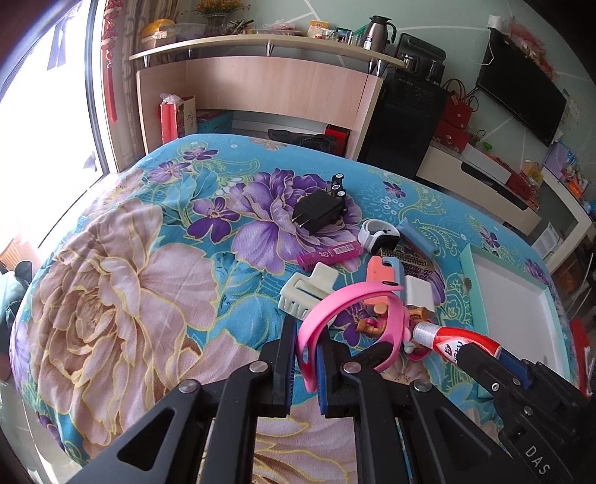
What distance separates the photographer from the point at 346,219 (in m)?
0.315

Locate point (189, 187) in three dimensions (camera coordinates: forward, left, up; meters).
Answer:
(0.294, 0.166, 0.110)

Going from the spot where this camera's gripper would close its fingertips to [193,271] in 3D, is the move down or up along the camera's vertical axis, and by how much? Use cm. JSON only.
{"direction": "up", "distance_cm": 2.6}

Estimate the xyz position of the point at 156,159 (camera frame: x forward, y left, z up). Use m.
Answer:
(0.337, 0.276, 0.195)

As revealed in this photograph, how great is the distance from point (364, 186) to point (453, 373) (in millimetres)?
316

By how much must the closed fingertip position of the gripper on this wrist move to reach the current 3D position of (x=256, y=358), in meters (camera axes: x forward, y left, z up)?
(0.043, 0.037, -0.044)

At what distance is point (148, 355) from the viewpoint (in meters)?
0.155

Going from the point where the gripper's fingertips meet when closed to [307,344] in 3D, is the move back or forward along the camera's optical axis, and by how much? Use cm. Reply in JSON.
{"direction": "back", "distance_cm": 3.2}

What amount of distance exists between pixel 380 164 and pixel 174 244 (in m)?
1.288

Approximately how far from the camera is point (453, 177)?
45.58 inches

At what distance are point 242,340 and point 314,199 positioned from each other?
193mm

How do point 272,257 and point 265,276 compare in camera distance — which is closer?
point 265,276

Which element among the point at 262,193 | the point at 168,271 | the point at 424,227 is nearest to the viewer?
the point at 168,271

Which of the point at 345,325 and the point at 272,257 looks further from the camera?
the point at 272,257

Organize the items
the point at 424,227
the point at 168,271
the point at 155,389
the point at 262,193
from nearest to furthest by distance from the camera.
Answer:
the point at 155,389, the point at 168,271, the point at 262,193, the point at 424,227

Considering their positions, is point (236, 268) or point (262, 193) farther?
point (262, 193)

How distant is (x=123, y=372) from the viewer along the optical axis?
137 millimetres

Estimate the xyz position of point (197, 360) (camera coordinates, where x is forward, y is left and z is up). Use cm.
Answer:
(16.3, 8.7, -8.1)

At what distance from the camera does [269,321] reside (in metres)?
0.198

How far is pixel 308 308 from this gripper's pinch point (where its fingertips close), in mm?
56

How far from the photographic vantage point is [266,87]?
1099 mm

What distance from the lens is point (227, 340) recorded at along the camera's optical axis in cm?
17.9

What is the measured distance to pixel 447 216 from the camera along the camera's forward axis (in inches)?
14.64

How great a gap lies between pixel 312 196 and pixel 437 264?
206mm

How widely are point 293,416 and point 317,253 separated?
0.542ft

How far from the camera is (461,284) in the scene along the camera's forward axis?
10.82 inches

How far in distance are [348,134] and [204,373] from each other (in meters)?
1.489
